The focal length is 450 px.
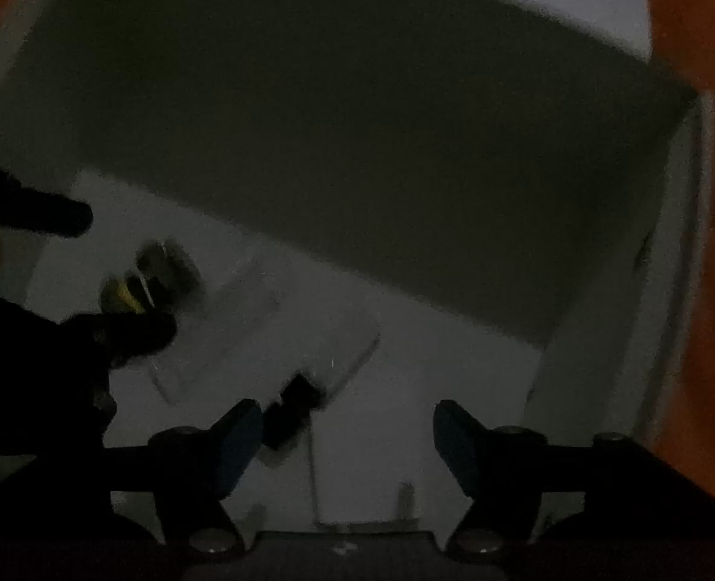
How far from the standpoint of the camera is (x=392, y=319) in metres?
0.270

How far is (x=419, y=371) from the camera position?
0.263 m

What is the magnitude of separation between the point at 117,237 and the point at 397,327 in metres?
0.213

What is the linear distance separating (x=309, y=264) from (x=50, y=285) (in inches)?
8.44

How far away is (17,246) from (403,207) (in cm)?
29.3

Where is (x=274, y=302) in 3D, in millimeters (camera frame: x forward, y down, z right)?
(280, 7, -52)

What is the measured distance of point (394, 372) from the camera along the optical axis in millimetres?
265

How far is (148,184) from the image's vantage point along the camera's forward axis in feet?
1.001

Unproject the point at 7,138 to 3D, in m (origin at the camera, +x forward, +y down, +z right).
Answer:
(0.230, -0.109, -0.240)

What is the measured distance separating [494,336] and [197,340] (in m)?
0.187

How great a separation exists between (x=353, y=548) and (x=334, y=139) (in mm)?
273

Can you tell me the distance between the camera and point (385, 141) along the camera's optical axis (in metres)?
0.288

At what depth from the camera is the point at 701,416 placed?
24.6 cm

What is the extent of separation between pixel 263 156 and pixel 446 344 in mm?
174

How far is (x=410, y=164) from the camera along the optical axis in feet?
0.930

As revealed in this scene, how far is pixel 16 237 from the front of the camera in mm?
274

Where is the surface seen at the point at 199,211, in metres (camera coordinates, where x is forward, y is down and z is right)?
(0.297, -0.055, -0.108)

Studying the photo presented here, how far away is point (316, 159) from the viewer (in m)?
0.292
